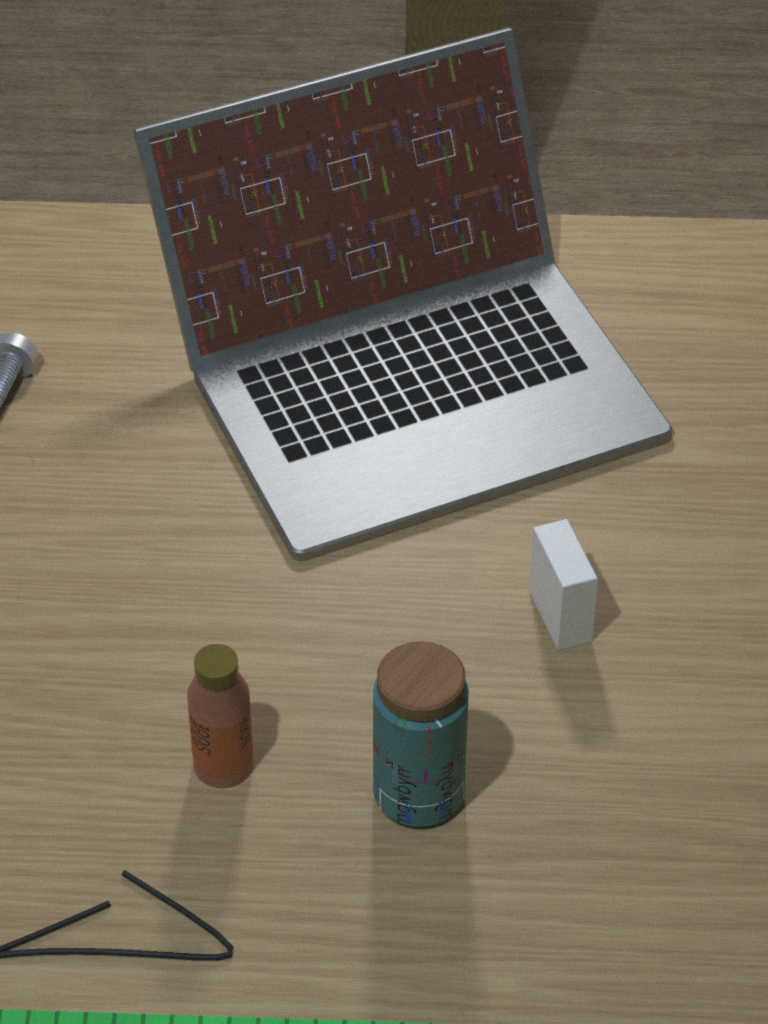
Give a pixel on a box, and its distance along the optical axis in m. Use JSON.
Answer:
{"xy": [562, 584], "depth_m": 1.850}

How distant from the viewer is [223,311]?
2.079 m

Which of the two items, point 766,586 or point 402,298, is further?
point 402,298

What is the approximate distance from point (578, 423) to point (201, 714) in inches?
17.77

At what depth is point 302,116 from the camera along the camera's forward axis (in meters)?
2.061

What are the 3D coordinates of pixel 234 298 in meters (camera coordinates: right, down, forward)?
(-0.121, -0.173, 2.080)

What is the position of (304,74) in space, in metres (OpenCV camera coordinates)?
(-0.120, -0.659, 3.862)

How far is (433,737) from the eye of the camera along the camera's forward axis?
1.713 metres

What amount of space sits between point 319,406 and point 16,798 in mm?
430

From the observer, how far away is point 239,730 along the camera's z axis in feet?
5.825

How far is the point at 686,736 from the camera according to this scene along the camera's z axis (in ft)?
6.063

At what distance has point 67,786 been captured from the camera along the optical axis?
1817 millimetres

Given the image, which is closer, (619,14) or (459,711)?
(459,711)

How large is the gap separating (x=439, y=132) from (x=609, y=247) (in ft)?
0.644

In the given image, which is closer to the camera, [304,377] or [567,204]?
[304,377]

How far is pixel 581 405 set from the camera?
80.99 inches

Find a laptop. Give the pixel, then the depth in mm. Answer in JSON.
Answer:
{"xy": [384, 296], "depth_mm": 2125}

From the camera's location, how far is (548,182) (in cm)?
369.5

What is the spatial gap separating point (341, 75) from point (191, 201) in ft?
0.522
